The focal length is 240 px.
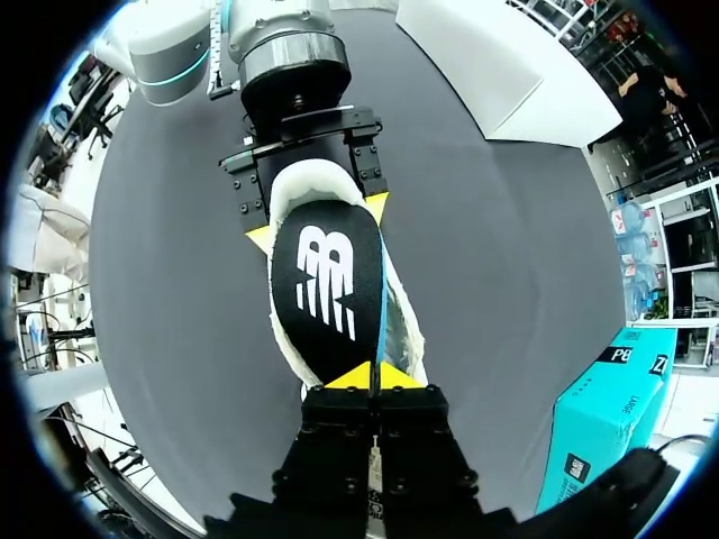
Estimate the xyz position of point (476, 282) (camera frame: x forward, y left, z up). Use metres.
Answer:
(0.237, -0.107, -0.006)

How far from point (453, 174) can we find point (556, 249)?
18.4 cm

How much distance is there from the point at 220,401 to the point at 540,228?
44.5 centimetres

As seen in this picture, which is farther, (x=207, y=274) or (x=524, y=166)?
(x=524, y=166)

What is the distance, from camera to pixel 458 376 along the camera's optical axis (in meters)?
0.226

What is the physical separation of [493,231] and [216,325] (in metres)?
0.318

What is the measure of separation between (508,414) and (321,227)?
0.307m

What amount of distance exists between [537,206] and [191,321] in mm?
450

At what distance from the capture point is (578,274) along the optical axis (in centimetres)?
26.5

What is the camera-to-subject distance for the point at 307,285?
0.372ft

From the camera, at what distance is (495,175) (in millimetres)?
254

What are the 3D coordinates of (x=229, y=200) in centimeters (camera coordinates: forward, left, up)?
(20.9, 15.7, 8.1)

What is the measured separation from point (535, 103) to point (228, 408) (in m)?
0.483

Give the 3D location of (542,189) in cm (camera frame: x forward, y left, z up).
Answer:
(26.6, -24.2, 12.8)

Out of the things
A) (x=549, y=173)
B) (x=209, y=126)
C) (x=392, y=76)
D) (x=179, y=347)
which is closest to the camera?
(x=179, y=347)

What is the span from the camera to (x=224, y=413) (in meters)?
0.187

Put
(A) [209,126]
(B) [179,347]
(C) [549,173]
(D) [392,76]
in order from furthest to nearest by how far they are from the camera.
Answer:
(C) [549,173], (D) [392,76], (A) [209,126], (B) [179,347]

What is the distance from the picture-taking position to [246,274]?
20.6cm

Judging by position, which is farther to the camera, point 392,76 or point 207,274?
point 392,76

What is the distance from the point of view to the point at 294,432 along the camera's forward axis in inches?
7.78

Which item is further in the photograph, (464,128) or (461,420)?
(464,128)

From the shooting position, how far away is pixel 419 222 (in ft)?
0.766

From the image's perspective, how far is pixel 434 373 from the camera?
0.223 m
